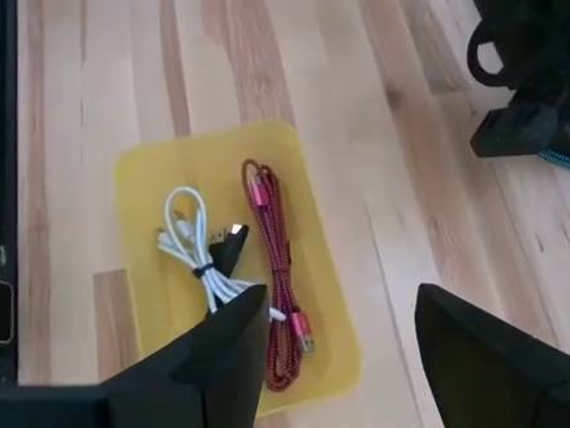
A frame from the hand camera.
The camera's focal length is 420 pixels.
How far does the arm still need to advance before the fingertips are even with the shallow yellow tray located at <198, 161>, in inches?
The axial distance from the jaws to the shallow yellow tray located at <198, 161> is 10.3 in.
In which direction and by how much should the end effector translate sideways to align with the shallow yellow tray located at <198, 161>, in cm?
Relative to the jaws, the side-to-side position of the shallow yellow tray located at <198, 161> is 10.1 cm to the left.
